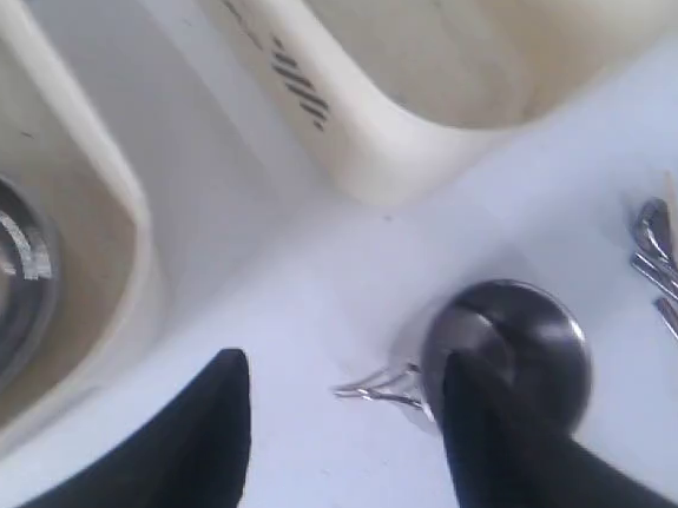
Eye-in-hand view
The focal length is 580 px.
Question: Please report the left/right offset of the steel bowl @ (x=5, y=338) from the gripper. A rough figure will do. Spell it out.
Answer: Sixteen centimetres to the left

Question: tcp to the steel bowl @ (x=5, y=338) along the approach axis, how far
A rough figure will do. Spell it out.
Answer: Fifteen centimetres

